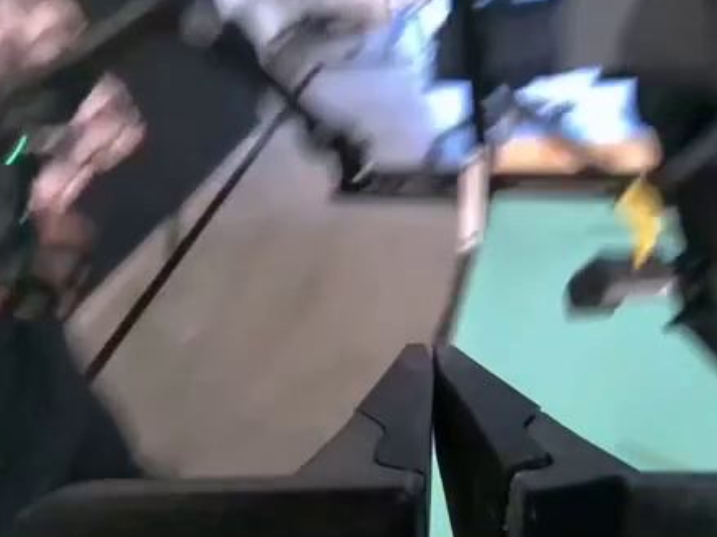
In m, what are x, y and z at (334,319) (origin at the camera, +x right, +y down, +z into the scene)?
(-0.086, 0.187, 1.966)

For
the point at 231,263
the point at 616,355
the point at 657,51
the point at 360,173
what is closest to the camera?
the point at 657,51

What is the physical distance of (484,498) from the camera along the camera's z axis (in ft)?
0.226

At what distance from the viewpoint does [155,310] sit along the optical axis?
2.260 metres

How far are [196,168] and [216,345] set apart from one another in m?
1.130

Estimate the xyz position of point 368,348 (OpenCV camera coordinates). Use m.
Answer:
(0.037, 0.277, 1.837)

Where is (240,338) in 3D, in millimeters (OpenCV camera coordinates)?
(-438, 264, 2017)

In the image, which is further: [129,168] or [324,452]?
[129,168]

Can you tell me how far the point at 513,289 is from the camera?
740 mm

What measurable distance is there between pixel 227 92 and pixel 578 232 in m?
2.464

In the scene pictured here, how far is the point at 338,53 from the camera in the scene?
3575 millimetres

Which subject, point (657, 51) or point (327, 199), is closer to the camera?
point (657, 51)

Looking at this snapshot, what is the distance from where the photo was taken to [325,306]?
79.62 inches

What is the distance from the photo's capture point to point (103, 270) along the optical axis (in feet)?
7.904

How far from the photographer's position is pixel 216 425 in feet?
5.835

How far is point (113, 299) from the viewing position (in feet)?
7.814

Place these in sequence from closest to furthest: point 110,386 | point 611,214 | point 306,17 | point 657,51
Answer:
point 657,51 < point 611,214 < point 110,386 < point 306,17

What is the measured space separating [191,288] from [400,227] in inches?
36.52

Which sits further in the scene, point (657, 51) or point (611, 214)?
point (611, 214)

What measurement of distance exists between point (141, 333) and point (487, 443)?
2.304m

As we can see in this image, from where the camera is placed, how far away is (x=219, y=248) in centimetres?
244.9

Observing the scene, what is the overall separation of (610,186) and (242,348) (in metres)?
1.504
